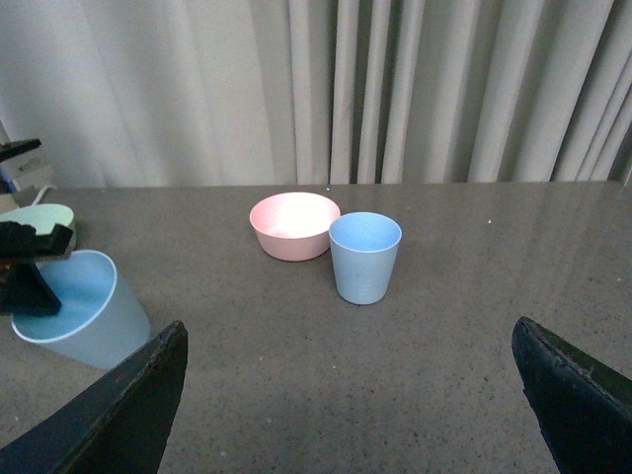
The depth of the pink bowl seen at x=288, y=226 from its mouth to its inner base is 4.1 centimeters.
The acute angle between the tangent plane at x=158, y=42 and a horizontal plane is 84°.
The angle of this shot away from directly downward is 57°.
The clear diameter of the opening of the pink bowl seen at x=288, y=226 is 11.3 centimeters.
